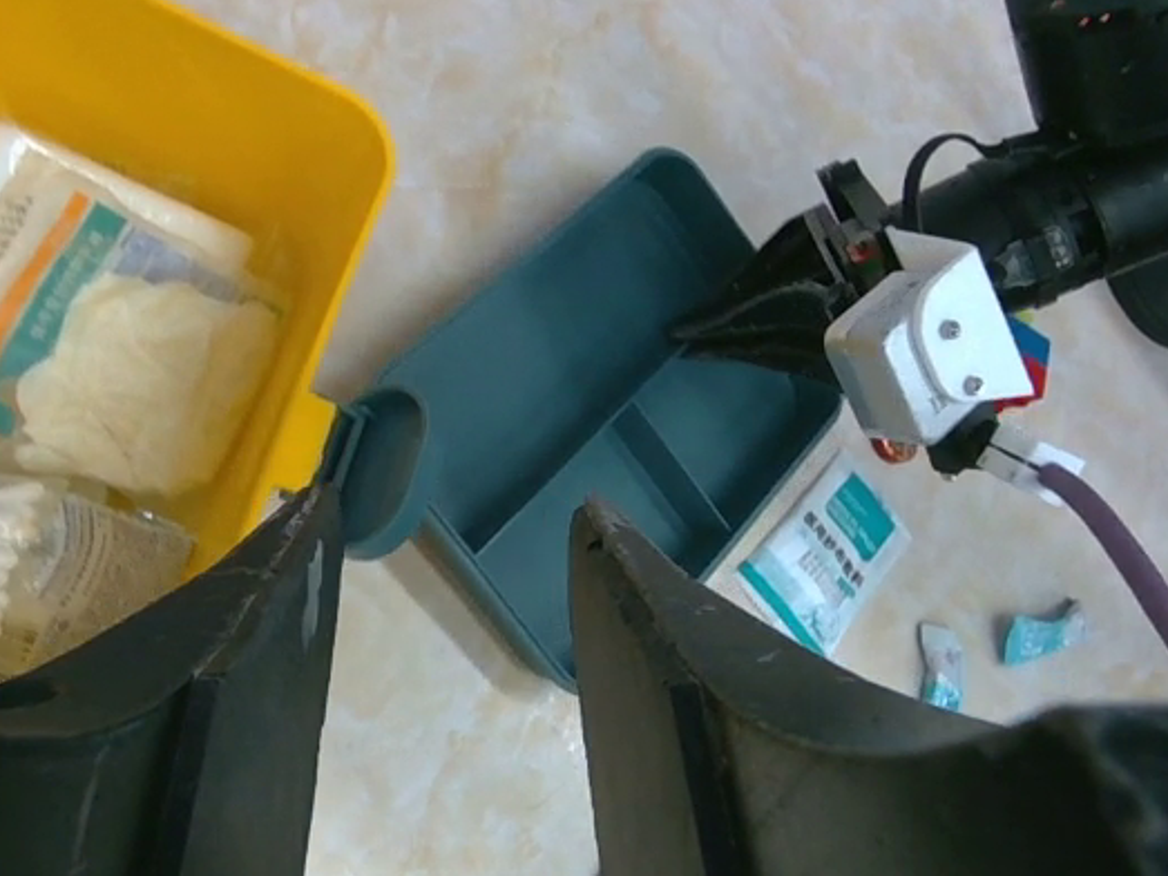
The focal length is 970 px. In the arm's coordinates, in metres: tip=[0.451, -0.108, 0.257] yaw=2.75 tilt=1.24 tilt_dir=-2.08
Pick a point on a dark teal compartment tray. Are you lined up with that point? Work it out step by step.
Dark teal compartment tray: at (539, 410)
Where the gripper would land if lowered vertically: (243, 653)
Error right in the picture ≈ 0.123 m
Error up in the picture ≈ 0.109 m
Picture right, in the arm's axes = (cos(yaw), sin(yaw)) = (cos(2.75), sin(2.75)) = (-0.924, 0.382)
Picture up, in the arm's axes = (-sin(yaw), cos(yaw)) = (-0.382, -0.924)
Move = error right × picture right + error up × picture up = 0.123 × (-0.924, 0.382) + 0.109 × (-0.382, -0.924) = (-0.155, -0.054) m
Target = tip + move = (0.451, -0.108) + (-0.155, -0.054) = (0.296, -0.162) m
Distance to move = √((-0.155)² + (-0.054)²) = 0.164 m
Lined up (within 0.02 m)? 0.164 ≥ 0.02, so no
